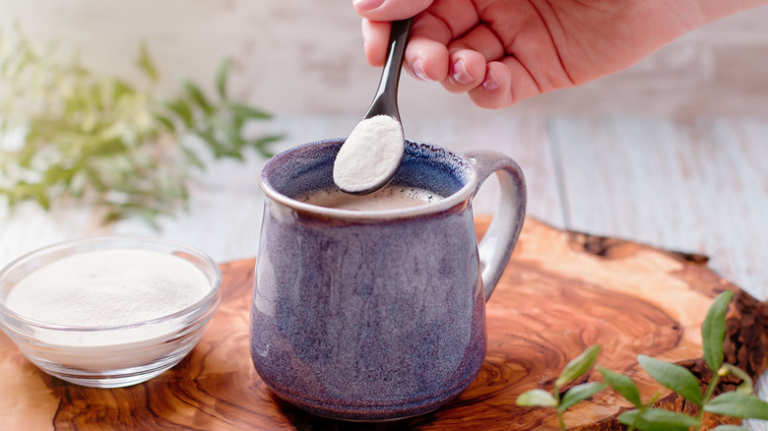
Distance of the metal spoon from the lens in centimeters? Approximately 48.4 centimeters.
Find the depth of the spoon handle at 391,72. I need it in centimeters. 51.6 centimeters or so.
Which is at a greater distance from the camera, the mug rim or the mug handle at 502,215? The mug handle is the more distant one.
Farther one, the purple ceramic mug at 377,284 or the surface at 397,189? It would be the surface at 397,189.
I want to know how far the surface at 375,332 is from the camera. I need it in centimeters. I'd say 43.4 centimeters.
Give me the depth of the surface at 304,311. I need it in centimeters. 43.9 centimeters.
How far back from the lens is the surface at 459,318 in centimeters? The camera is 44.8 centimeters from the surface at 459,318.
